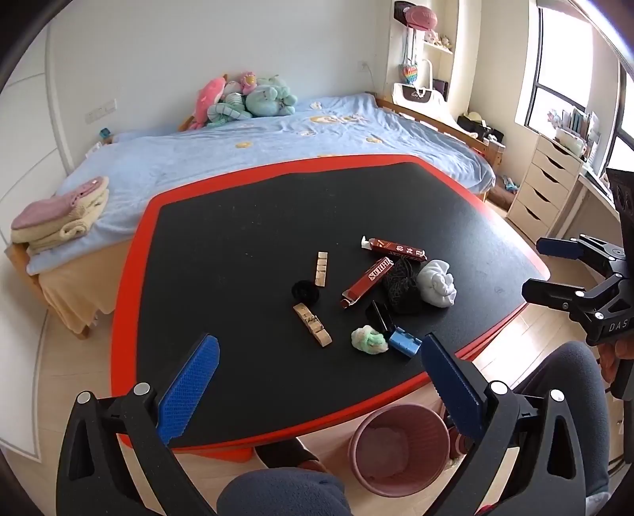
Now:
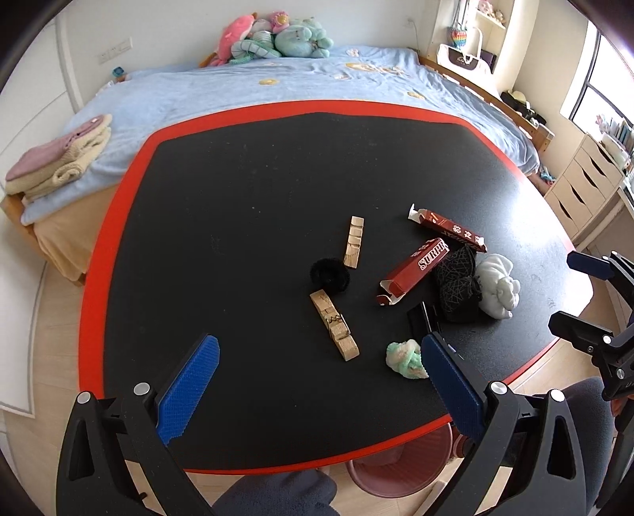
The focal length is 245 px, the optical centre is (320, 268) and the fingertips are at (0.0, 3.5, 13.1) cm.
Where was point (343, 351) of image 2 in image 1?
[319, 339]
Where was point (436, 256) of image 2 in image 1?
[382, 269]
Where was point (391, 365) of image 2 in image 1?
[355, 345]
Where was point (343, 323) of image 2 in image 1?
[318, 321]
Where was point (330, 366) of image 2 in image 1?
[310, 353]
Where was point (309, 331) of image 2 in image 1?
[293, 332]
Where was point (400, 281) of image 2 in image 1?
[356, 289]
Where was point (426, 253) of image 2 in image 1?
[375, 269]
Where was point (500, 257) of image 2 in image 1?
[437, 261]
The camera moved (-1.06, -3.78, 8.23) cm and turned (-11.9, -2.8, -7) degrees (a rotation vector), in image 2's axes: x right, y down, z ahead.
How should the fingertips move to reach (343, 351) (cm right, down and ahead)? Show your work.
Match in image 1: (319, 339)
Lens distortion: small
Corrected for the turn = (319, 339) rotated by (11.9, 2.8, 7) degrees = (326, 286)
Disparity in y = 286 - 351 = -65 px
Pixels from centre = 286 - 268 = 18 px
Depth = (focal length * move down - pixels from centre * move ahead) / disparity = (245 * (-3.78) - 18 * 8.23) / (-65) = (-926.1 - 148.14) / (-65) = -1074.24 / (-65) = 16.5 cm
Right of the camera ~ 1.6 cm
Down from the camera ~ 5.8 cm
Offset = (right, down, depth) - fingertips = (1.6, 5.8, 16.5) - (0.0, 3.5, 13.1) = (1.6, 2.3, 3.4) cm
Between the fingers? no
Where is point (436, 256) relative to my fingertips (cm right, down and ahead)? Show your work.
Match in image 1: (382, 269)
Lens distortion: too large to triangulate
Depth by eye ~ 20.3 cm
Right of the camera ~ 10.5 cm
Down from the camera ~ -1.1 cm
Offset = (right, down, depth) - fingertips = (10.5, -1.1, 20.3) - (0.0, 3.5, 13.1) = (10.5, -4.6, 7.2) cm
Between the fingers? no
